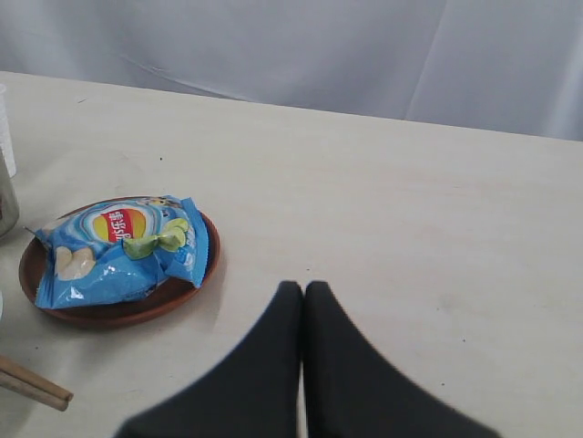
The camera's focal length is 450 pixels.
[INFO] point (267, 338) observed depth (inches): 3.4
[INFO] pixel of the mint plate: mint plate not found
[INFO] nearer of point (27, 382) and point (192, 96): point (27, 382)
